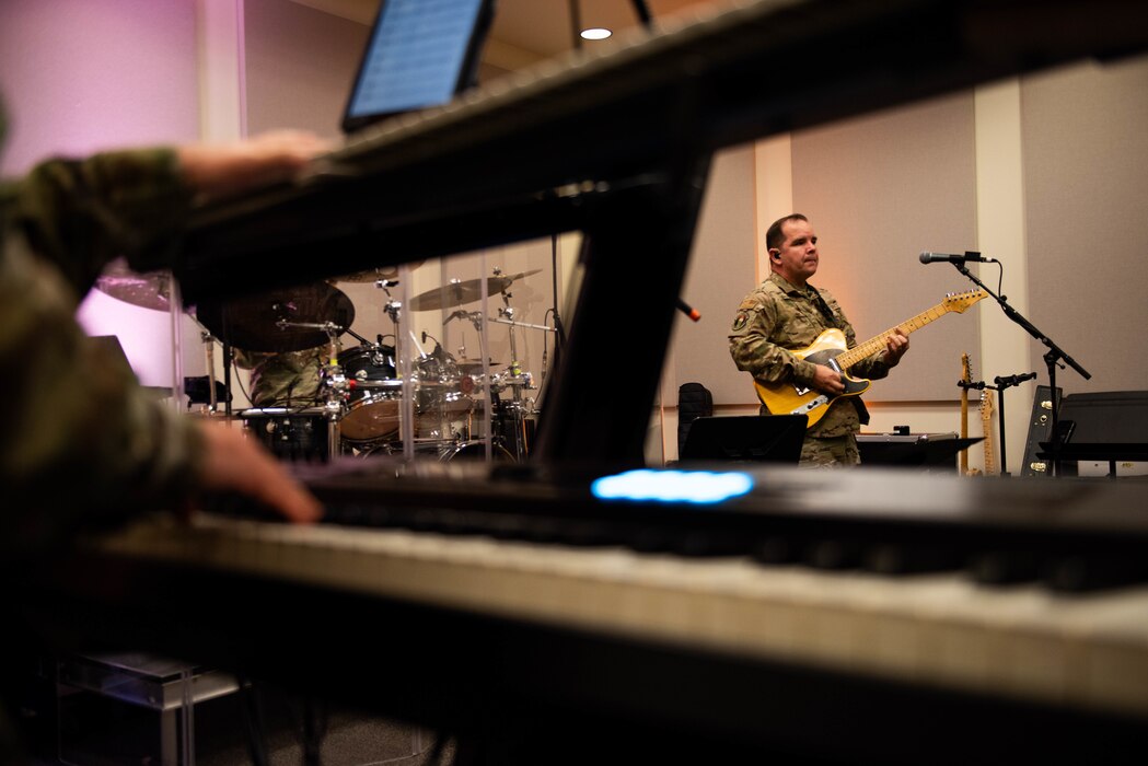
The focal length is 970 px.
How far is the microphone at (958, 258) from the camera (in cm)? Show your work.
Edges: (918, 259), (995, 258)
Physical size across the line of sight ≈ 35.5 cm
Size in the image = sqrt((995 - 918)^2 + (259 - 258)^2) = 77 px
Distance = focal length * physical size / size in the image = 970 * 35.5 / 77 = 447.2 cm
